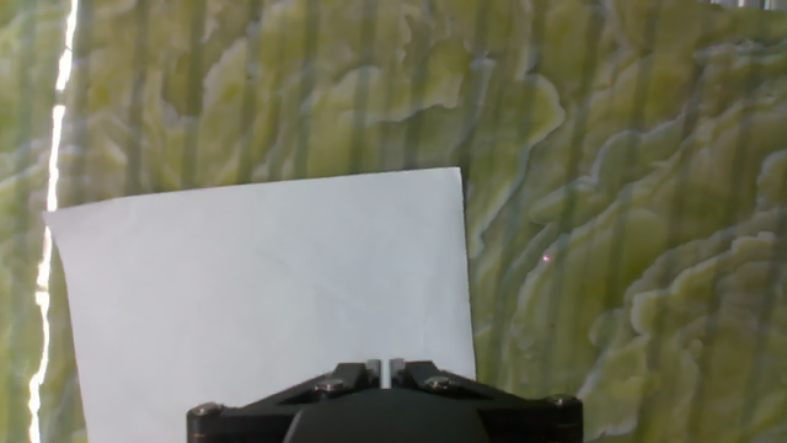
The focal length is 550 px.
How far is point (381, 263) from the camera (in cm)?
40.8
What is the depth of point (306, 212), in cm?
40.4
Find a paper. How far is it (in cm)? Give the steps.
Location: (244, 284)
Edge pixels: (73, 328), (467, 286)
Apparent size = √((467 - 73)² + (328 - 286)²) = 396 px
Real size ≈ 29.3 cm
Depth = focal length × real size / apparent size = 550 × 29.3 / 396 = 40.7 cm
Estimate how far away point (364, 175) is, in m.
0.402
